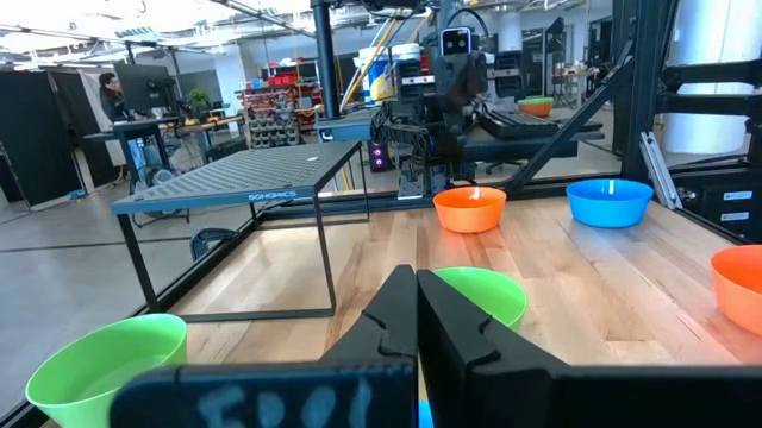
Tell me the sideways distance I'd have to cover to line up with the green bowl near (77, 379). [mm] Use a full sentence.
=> Taken left-right from the claw, the green bowl near (77, 379) is located 245 mm left.
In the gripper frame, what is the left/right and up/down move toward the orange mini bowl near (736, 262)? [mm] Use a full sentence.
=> To line the gripper up with the orange mini bowl near (736, 262) in its own frame, it should move 305 mm right and 99 mm down.
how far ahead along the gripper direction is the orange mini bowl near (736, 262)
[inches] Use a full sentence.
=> Measured along the approach axis, the fingertips are short of the orange mini bowl near (736, 262) by 8.4 in.
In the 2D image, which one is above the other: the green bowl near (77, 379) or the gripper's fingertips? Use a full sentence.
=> The gripper's fingertips appear above the green bowl near (77, 379) in the 2D image.
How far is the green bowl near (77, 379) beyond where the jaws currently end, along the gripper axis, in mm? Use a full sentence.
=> Depth-wise, along the approach, the green bowl near (77, 379) lies in front of the fingers by 134 mm.
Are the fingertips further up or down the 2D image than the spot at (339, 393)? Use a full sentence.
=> In the 2D image, the fingertips appear further up.
